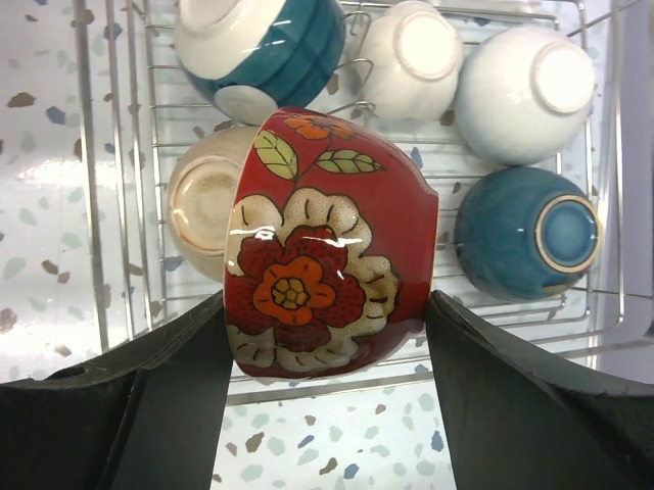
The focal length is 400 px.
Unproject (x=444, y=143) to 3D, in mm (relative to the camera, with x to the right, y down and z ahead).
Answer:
(104, -103, 381)

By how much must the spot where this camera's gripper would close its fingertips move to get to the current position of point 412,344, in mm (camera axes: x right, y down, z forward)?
(75, 71, 233)

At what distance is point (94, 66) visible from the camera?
1.044ft

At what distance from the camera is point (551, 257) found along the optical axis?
30.2cm

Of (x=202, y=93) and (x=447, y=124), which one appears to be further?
(x=447, y=124)

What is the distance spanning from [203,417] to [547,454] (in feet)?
0.279

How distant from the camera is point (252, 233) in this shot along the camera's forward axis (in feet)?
0.398

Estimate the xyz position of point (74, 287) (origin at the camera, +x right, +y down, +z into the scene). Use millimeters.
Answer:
(-210, 29, 321)

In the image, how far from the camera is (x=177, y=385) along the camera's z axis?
0.093 meters

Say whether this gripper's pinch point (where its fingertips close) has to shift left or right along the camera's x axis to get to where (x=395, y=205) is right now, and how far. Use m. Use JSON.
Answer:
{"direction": "right", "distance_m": 0.022}

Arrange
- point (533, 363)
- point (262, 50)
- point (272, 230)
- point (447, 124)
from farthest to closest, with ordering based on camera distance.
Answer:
point (447, 124) > point (262, 50) > point (272, 230) > point (533, 363)

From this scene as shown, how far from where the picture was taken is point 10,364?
31.3 cm

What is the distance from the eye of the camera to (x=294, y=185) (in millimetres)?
125

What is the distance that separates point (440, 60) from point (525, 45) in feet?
0.223

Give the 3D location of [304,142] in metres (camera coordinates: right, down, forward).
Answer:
(-0.010, -0.036, 0.133)

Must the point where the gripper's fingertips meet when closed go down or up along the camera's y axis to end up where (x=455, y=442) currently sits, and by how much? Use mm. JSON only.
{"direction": "down", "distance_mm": 36}

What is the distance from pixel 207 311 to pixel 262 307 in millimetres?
16

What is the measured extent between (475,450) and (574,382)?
0.039 metres

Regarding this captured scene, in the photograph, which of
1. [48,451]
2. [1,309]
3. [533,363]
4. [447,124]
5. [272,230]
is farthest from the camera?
[447,124]

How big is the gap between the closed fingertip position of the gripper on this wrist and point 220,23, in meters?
0.177

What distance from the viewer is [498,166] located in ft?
1.291

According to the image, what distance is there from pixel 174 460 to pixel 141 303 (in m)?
0.271

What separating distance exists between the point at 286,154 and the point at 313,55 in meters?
0.139

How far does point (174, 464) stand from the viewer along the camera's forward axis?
3.59 inches

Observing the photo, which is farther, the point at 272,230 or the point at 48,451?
the point at 272,230

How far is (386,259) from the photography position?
129 millimetres

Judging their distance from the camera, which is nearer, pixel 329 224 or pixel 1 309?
pixel 329 224
